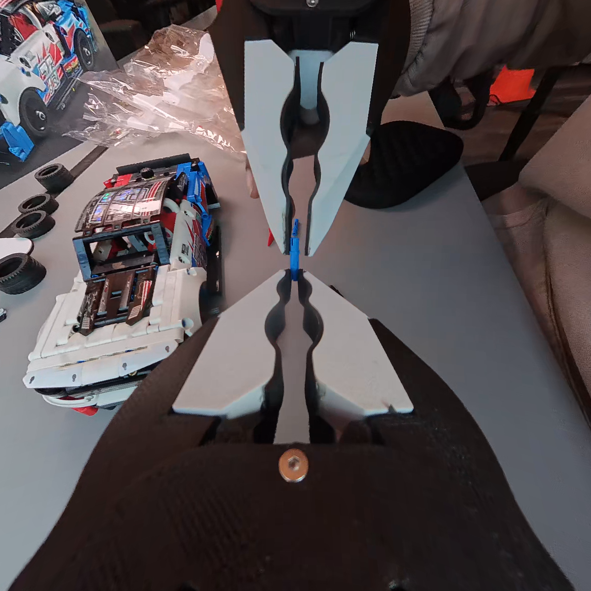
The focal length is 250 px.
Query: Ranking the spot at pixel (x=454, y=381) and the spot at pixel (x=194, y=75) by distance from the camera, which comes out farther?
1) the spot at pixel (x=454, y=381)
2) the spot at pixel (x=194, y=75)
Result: 2
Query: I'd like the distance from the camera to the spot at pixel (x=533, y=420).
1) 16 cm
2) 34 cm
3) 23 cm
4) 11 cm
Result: 1
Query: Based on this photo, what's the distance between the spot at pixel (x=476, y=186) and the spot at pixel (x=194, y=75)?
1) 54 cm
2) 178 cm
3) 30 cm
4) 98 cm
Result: 1
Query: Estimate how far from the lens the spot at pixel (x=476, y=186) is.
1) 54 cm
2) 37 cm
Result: 2
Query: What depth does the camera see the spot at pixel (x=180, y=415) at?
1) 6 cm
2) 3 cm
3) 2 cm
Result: 1
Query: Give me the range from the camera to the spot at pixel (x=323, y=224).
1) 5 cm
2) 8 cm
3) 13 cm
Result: 3
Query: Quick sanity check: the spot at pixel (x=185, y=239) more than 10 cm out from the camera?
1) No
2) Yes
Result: 2
